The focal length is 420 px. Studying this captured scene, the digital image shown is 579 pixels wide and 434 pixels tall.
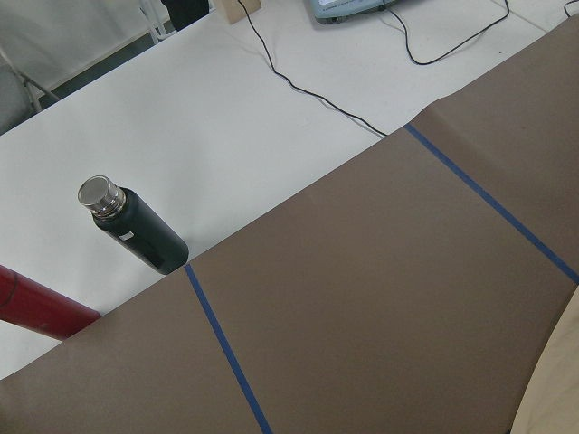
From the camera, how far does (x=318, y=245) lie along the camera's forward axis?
1.938 feet

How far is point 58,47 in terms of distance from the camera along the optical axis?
2074mm

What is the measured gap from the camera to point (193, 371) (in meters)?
0.54

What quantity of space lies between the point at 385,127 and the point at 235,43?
0.45 m

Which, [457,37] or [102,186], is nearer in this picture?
[102,186]

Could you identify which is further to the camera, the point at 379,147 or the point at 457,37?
the point at 457,37

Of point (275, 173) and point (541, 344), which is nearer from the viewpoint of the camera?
point (541, 344)

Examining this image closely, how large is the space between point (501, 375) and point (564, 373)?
0.209 feet

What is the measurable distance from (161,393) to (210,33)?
86.2 centimetres

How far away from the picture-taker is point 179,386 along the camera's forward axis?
1.766ft

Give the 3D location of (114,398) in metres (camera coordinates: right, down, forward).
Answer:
(-0.230, 0.234, 0.550)

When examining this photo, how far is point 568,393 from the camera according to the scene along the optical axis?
1.444ft

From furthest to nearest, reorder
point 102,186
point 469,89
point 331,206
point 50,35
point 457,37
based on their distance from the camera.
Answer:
point 50,35, point 457,37, point 469,89, point 331,206, point 102,186

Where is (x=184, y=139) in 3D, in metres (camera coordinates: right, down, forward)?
(-0.225, -0.170, 0.894)

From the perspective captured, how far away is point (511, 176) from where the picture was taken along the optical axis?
0.58 m

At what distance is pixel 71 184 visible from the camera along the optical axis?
0.90m

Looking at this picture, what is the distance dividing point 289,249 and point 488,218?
0.27 meters

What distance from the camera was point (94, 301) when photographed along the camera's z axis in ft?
2.45

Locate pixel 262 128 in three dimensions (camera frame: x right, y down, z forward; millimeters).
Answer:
(-56, -186, 862)

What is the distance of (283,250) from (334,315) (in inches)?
4.70

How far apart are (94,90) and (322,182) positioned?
28.34 inches

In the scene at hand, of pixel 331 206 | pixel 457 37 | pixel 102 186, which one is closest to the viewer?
pixel 102 186

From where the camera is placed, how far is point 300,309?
55.2 centimetres
